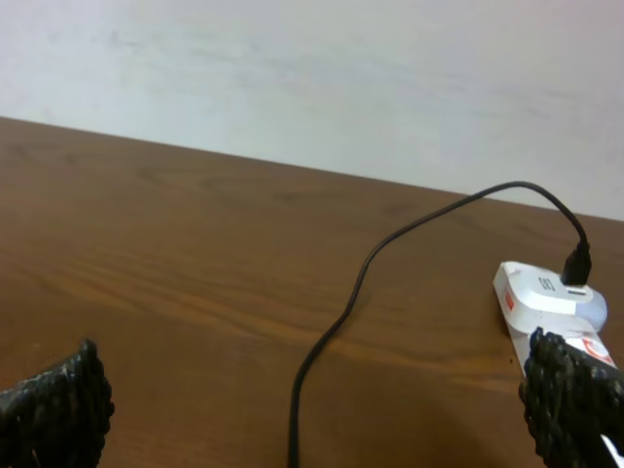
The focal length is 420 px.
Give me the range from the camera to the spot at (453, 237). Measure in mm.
About 482 mm
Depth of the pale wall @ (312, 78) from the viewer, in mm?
About 568 mm
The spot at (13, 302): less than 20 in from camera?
Yes
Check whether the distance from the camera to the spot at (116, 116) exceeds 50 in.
No
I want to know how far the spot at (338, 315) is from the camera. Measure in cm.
About 35.7 cm
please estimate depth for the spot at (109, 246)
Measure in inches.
About 16.4 in
